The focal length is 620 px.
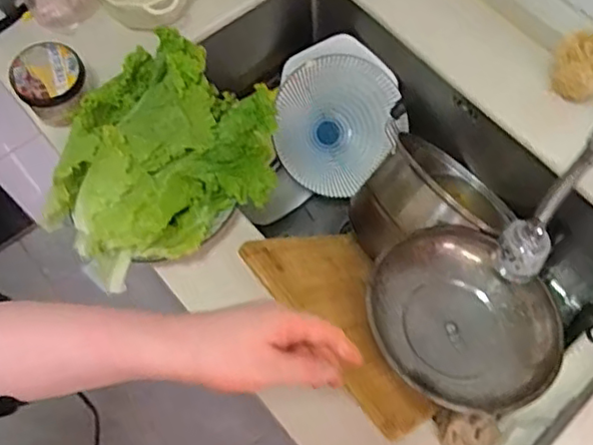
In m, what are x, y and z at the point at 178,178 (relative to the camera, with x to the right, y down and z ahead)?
(-0.128, -0.047, 0.686)

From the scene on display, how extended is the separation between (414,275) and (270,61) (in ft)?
1.678

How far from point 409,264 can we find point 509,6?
47.5cm

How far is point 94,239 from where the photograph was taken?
0.663m

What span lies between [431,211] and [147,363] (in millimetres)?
468

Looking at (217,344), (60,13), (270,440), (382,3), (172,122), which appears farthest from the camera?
(270,440)

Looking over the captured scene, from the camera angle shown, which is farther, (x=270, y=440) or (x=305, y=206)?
(x=270, y=440)

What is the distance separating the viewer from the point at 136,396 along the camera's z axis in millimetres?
1499

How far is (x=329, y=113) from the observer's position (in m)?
0.981

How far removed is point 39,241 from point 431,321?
130.2 centimetres

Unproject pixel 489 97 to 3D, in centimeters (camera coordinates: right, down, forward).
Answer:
(29.3, -19.0, 93.1)

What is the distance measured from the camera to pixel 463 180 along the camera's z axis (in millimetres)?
899

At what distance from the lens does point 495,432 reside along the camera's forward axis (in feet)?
2.014

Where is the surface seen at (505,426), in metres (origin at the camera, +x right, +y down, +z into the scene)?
(0.215, 0.210, 0.630)

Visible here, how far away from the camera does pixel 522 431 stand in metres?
0.627

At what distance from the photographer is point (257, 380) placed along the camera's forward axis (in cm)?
42.7

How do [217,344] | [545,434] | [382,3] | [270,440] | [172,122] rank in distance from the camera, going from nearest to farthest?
[217,344]
[545,434]
[172,122]
[382,3]
[270,440]

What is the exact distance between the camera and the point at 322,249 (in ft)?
2.501

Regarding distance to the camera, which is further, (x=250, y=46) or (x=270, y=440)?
(x=270, y=440)

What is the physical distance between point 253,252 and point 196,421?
0.943m

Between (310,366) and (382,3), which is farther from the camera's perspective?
(382,3)

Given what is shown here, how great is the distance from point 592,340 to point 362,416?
263mm

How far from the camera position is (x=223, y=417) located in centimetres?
148.3
